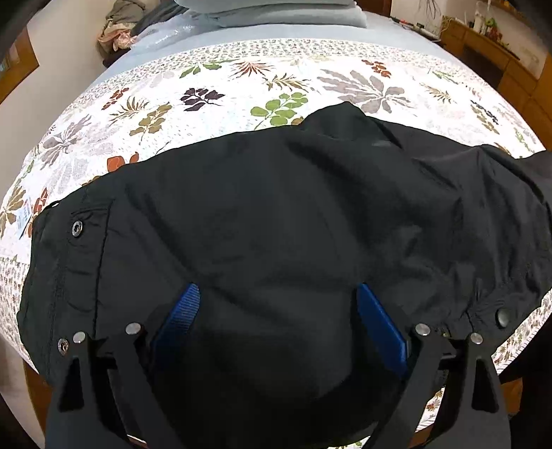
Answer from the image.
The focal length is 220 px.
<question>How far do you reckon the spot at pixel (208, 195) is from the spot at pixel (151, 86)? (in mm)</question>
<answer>401 mm</answer>
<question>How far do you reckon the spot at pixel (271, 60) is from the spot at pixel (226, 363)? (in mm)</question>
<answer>489 mm</answer>
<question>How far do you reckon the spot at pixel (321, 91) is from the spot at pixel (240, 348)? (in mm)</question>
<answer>330 mm</answer>
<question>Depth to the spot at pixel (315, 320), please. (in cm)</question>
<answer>10.3 cm</answer>
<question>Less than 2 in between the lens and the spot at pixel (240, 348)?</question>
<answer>nope</answer>
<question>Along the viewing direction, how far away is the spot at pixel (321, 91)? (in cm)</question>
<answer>27.7 cm</answer>
